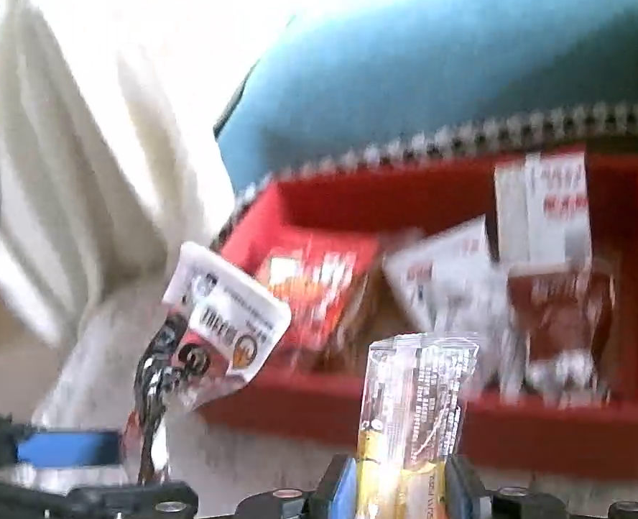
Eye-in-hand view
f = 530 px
Input: is the spot at pixel (348, 254) nearer to camera compared to the spot at pixel (265, 60)
Reply YES or NO.
Output: YES
Input: Please compute the straight-line distance between the spot at pixel (574, 354) and the spot at pixel (488, 80). Round it.
Output: 0.21 m
Input: Which is nearer to us in this shot, the spot at pixel (553, 431) or the spot at pixel (26, 267)?
Output: the spot at pixel (553, 431)
Input: What's farther from the viewpoint: the spot at pixel (574, 354) or the spot at pixel (503, 249)?
Output: the spot at pixel (503, 249)
Input: Report the point-to-point distance between the spot at pixel (553, 431) and the spot at pixel (265, 60). Round it.
Output: 0.38 m
